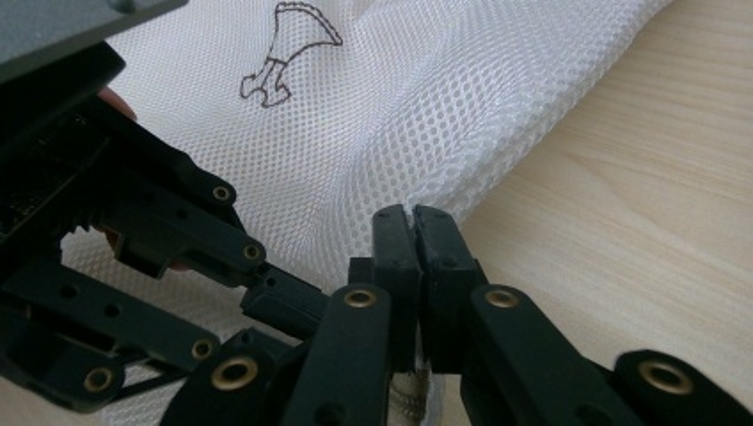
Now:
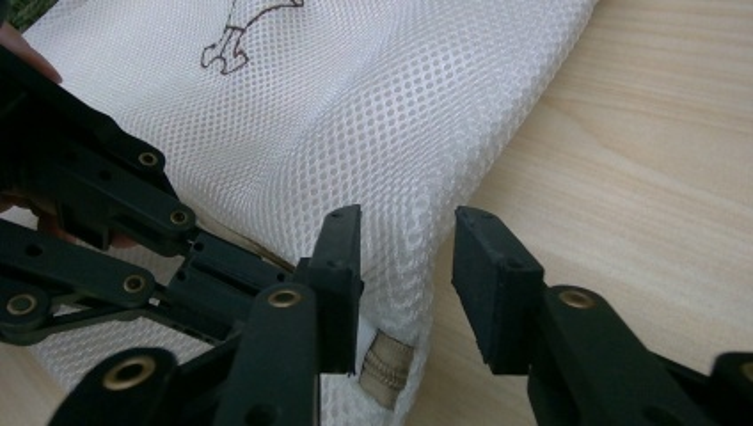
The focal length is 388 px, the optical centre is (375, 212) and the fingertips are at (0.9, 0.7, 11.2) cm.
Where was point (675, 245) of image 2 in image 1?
[698, 312]
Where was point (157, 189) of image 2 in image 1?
[228, 224]
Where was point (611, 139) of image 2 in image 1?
[639, 202]
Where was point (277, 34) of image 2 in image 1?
[319, 71]
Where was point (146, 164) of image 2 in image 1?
[220, 198]
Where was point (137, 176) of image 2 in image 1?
[209, 212]
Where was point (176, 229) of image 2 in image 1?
[249, 264]
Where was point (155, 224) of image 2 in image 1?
[228, 259]
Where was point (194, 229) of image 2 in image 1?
[264, 265]
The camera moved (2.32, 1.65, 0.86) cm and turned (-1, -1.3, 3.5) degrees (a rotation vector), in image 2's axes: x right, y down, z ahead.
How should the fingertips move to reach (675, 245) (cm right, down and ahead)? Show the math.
Same point in image 1: (698, 312)
Lens distortion: small
With the camera's turn undone = (698, 312) rotated by (1, 1.3, -3.5) degrees = (717, 286)
Disparity in x = 717 - 675 = 42 px
Pixels from centre = 717 - 375 = 342 px
Depth = (focal length · move right - pixels from centre · move ahead) / disparity = (388 · 2.32 - 342 · 0.86) / 42 = (900.16 - 294.12) / 42 = 606.04 / 42 = 14.4 cm
Right of the camera ≈ 11.3 cm
Down from the camera ≈ 1.3 cm
From the fingertips = (right, down, depth) - fingertips = (11.3, 1.3, 14.4) - (0.9, 0.7, 11.2) = (10.4, 0.6, 3.2) cm
Would the fingertips close on that exact spot? no
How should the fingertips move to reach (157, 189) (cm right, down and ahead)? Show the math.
Same point in image 1: (228, 224)
Lens distortion: small
With the camera's turn undone = (228, 224) rotated by (1, 1.3, -3.5) degrees = (239, 226)
Disparity in x = 239 - 157 = 82 px
Pixels from centre = 239 - 375 = -136 px
Depth = (focal length · move right - pixels from centre · move ahead) / disparity = (388 · 2.32 - (-136) · 0.86) / 82 = (900.16 - (-116.96)) / 82 = 1017.12 / 82 = 12.4 cm
Right of the camera = (x - centre x) · depth / focal length = (157 - 375) · 12.4 / 388 = -7.0 cm
Down from the camera = (y - centre y) · depth / focal length = (189 - 212) · 12.4 / 388 = -0.7 cm
From the fingertips = (right, down, depth) - fingertips = (-7.0, -0.7, 12.4) - (0.9, 0.7, 11.2) = (-7.9, -1.4, 1.2) cm
Would the fingertips close on that exact spot? no
